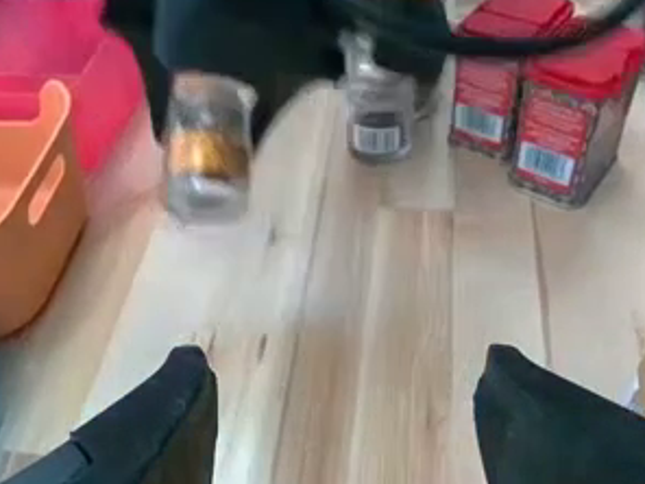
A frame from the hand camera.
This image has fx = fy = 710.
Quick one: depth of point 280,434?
about 32.2 centimeters
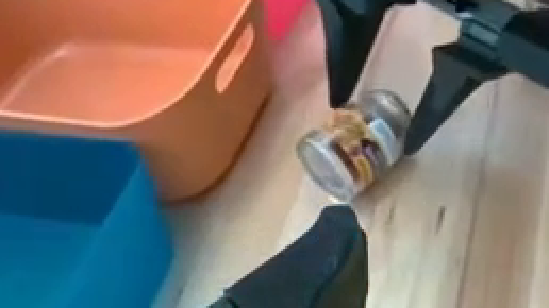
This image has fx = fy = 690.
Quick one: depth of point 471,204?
about 35.0 centimeters
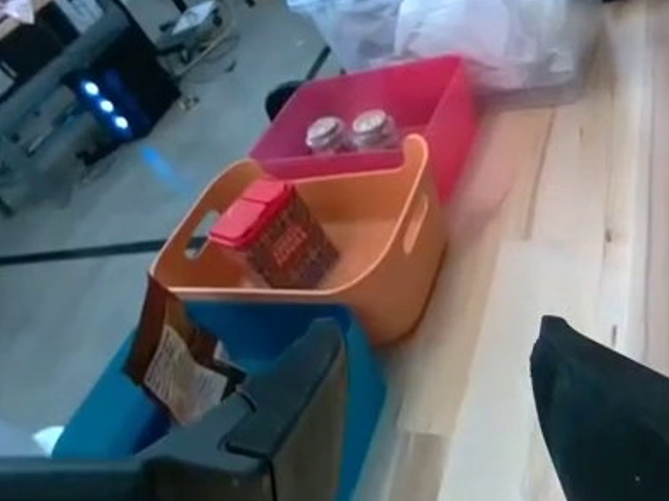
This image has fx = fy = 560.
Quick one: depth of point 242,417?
about 6.8 centimeters
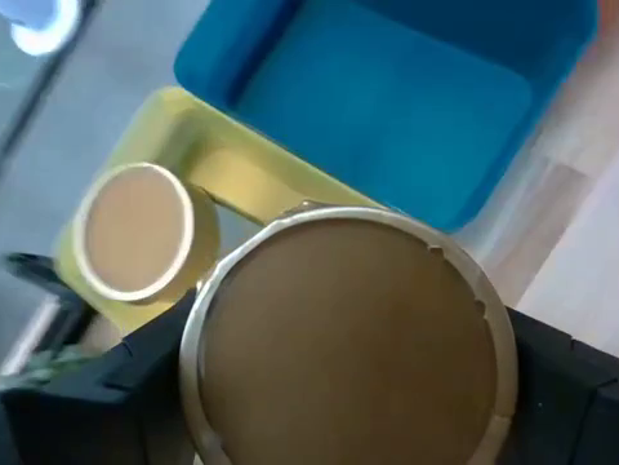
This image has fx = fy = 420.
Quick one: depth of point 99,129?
about 131.1 centimeters
